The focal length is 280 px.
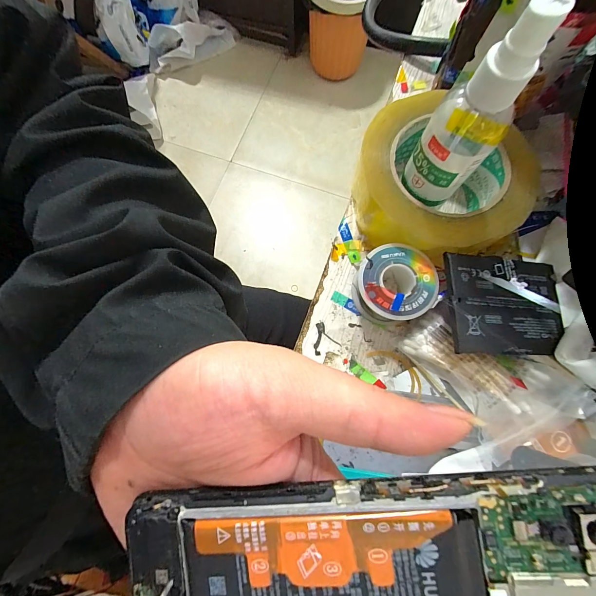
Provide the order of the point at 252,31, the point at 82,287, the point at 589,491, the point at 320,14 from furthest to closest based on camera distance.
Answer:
the point at 252,31, the point at 320,14, the point at 82,287, the point at 589,491

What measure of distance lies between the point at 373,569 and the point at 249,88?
5.011 feet

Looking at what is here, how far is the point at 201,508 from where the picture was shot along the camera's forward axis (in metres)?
0.09

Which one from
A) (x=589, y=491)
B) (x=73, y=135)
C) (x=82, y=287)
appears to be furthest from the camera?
(x=73, y=135)

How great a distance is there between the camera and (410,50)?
0.28 meters

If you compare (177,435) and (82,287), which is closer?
(177,435)

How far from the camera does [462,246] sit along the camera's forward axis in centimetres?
18.8

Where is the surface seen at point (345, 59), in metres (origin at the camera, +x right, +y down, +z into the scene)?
(0.196, -0.985, 1.176)

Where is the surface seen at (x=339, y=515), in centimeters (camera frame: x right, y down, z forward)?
(1.2, 6.6, 8.6)

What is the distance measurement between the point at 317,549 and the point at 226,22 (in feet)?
5.45

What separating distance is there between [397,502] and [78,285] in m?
0.13

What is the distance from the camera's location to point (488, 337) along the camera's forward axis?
0.18 m

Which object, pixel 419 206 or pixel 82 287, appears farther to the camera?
pixel 419 206

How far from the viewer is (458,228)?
0.621 ft

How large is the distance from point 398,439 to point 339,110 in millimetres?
1401

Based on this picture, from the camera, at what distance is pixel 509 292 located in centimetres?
19.0

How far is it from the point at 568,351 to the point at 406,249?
0.12m

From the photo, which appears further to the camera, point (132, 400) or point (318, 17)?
point (318, 17)

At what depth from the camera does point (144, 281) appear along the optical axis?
0.376 ft

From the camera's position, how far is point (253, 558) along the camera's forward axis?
8.8 cm

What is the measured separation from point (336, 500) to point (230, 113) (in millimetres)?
1437

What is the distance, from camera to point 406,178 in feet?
0.67

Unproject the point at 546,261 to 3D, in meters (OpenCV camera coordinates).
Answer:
(0.181, -0.027, 0.208)
